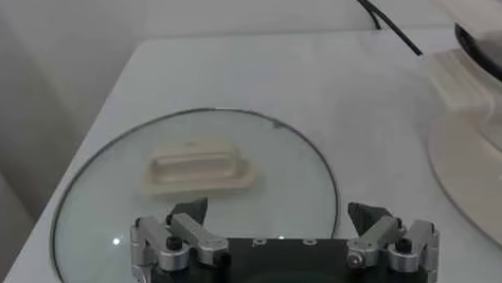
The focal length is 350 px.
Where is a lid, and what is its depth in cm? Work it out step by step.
Position in the image: (285, 206)
Edges: (52, 257), (315, 147)
Span in pixels = √((315 - 52)² + (257 - 147)²) = 285 px
Real span ≈ 28.1 cm
Depth = focal length × real span / span in pixels = 350 × 28.1 / 285 = 34.5 cm
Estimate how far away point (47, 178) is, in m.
0.843
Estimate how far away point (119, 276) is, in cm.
28.9
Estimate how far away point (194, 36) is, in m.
0.641
